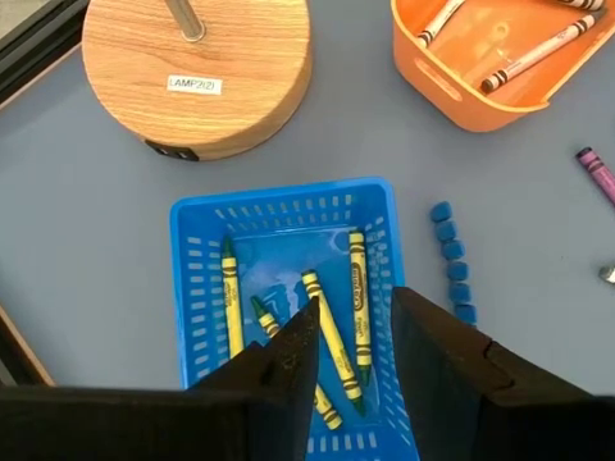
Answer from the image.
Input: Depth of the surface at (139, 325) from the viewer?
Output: 10 in.
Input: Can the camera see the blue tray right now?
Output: Yes.
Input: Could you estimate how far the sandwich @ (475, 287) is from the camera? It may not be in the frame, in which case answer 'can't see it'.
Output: can't see it
